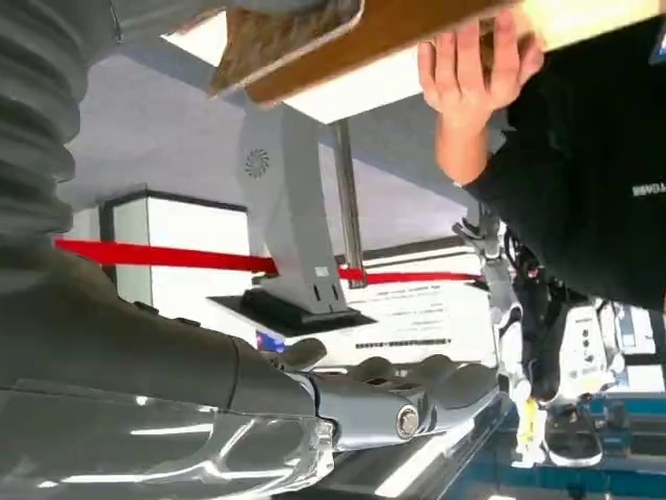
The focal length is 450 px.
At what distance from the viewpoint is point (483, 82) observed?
39.3 cm

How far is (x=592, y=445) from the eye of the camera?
177.8 cm

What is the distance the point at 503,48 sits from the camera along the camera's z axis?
0.362 metres

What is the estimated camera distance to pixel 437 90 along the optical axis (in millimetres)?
416

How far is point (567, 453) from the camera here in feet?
5.780

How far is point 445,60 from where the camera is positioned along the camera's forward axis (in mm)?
379

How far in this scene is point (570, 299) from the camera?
5.878 ft

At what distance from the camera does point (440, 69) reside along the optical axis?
0.388 m
